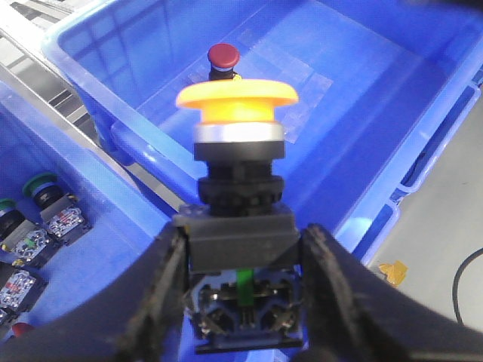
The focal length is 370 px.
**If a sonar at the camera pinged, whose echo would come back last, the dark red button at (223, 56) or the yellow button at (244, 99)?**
the dark red button

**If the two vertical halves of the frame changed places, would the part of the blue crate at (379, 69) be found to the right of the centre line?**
no

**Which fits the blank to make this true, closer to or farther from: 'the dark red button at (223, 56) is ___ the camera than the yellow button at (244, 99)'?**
farther from

